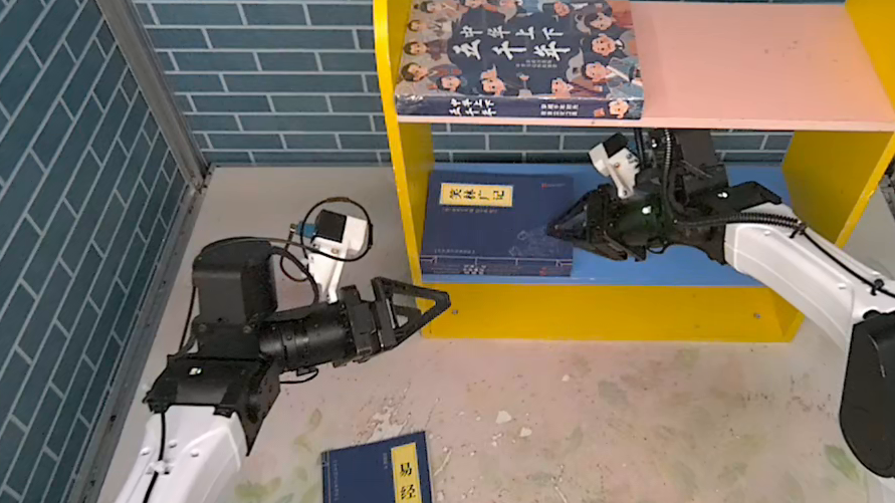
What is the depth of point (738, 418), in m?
0.960
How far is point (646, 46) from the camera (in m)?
0.784
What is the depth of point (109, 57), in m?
1.049
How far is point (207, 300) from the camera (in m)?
0.604
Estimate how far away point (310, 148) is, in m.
1.266
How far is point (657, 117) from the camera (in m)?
0.721
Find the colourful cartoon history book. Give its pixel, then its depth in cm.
(465, 55), 73.6 cm
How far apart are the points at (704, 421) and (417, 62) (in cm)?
57.8
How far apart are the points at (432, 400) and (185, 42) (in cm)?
65.1
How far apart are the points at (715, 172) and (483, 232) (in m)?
0.302
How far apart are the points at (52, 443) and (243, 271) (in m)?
0.508
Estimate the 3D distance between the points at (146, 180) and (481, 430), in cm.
65.5
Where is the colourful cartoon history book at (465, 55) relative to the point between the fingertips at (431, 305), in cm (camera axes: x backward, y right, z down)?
1.9, 3.6, -25.1
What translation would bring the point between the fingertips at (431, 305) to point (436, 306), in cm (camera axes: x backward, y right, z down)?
4.4, 1.0, -0.3
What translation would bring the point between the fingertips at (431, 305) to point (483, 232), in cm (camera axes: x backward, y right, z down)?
-17.7, 4.4, -7.5
